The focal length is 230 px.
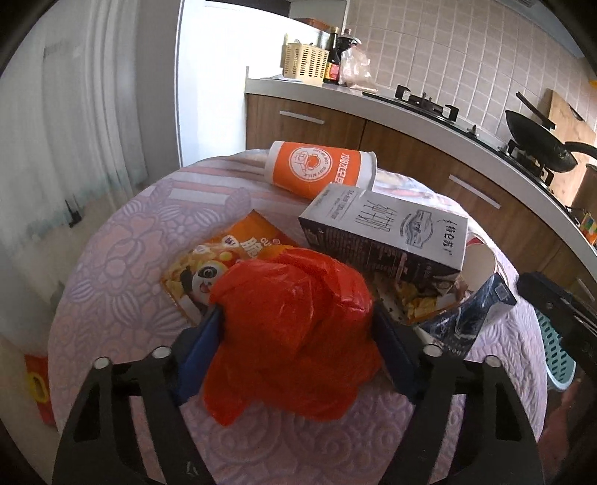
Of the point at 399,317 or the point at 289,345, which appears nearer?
the point at 289,345

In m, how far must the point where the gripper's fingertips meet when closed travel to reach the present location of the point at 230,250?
0.073

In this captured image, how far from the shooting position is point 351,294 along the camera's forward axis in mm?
97

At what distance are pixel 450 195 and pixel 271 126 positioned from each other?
0.534 metres

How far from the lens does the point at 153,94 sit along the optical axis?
468mm

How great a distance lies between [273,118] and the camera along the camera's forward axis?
60.4 centimetres

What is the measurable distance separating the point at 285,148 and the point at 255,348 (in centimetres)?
21.1

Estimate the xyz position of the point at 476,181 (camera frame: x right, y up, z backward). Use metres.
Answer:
(0.386, 0.142, -0.377)

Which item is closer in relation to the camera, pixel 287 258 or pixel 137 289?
pixel 287 258

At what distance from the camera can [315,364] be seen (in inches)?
3.54

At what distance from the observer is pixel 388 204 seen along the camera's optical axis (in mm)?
177

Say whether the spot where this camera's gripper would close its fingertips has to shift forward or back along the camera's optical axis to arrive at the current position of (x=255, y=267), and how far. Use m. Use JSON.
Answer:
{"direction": "back", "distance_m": 0.028}

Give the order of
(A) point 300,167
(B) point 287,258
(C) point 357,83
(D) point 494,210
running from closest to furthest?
(B) point 287,258
(A) point 300,167
(D) point 494,210
(C) point 357,83

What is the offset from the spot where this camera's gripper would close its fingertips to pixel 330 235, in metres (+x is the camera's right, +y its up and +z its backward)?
(0.024, 0.043, -0.047)

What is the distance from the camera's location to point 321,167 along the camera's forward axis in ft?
0.758

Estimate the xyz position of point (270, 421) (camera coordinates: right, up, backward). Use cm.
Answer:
(-1.7, -10.3, -10.7)

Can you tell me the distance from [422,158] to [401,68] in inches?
26.59

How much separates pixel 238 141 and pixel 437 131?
1.946 feet

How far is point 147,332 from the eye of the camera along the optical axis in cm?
12.8

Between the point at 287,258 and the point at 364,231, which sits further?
the point at 364,231

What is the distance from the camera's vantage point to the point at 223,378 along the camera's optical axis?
0.094 m

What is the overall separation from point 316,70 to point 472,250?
811 millimetres

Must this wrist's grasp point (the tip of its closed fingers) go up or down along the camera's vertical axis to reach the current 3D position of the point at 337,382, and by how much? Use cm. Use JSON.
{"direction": "down", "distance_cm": 2.6}

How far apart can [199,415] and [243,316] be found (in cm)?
8.0

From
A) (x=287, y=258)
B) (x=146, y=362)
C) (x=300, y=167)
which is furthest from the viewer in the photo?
(x=300, y=167)

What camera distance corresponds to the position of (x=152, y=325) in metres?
0.132

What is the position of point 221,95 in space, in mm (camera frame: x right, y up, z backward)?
(-225, 434, -527)
